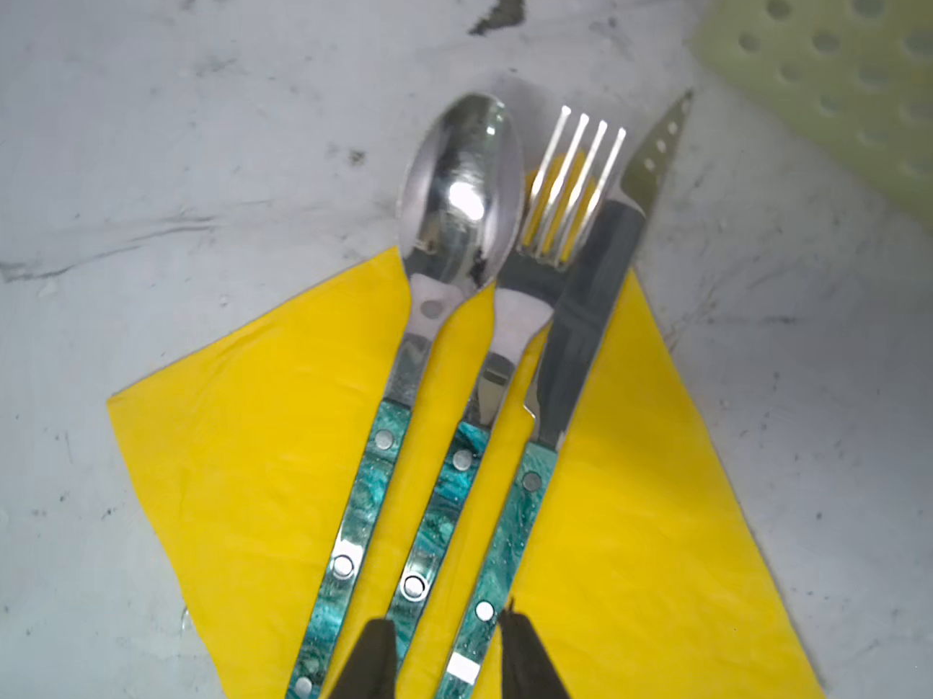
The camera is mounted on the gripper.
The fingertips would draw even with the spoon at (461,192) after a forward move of 103 mm.
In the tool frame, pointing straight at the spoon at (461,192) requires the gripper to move up.
